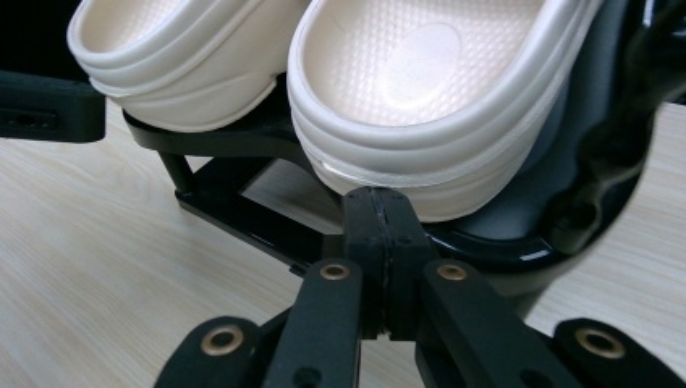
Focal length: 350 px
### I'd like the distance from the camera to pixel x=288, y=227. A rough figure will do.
Around 26 cm.

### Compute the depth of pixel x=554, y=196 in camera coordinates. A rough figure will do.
Around 12 cm.

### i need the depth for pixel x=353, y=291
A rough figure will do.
Around 7 cm.

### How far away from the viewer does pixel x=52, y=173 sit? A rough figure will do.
Around 34 cm.

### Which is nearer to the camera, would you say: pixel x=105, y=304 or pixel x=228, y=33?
Pixel x=228, y=33.

